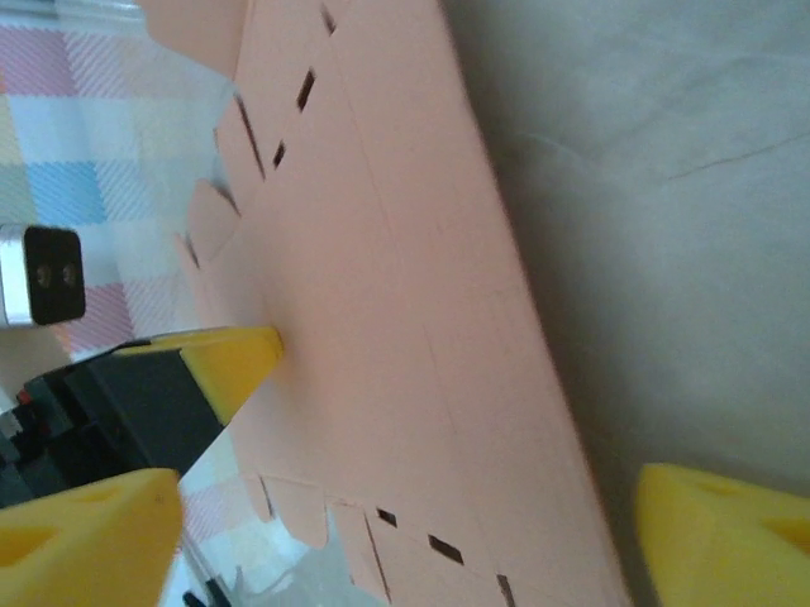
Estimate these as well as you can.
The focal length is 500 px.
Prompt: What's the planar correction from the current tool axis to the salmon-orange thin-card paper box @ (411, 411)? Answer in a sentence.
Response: To center the salmon-orange thin-card paper box @ (411, 411) on the tool axis, the gripper moves 2 mm right and 29 mm down.

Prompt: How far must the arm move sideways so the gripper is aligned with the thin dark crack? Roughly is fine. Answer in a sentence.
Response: Relative to the jaws, the side-to-side position of the thin dark crack is 53 mm right.

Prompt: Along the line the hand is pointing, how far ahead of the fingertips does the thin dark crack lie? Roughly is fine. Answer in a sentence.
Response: For the fingertips to be even with the thin dark crack, the arm must advance 8 mm.

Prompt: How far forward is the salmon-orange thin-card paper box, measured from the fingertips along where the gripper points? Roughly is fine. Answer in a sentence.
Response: To be level with the salmon-orange thin-card paper box, the gripper must still advance 61 mm.

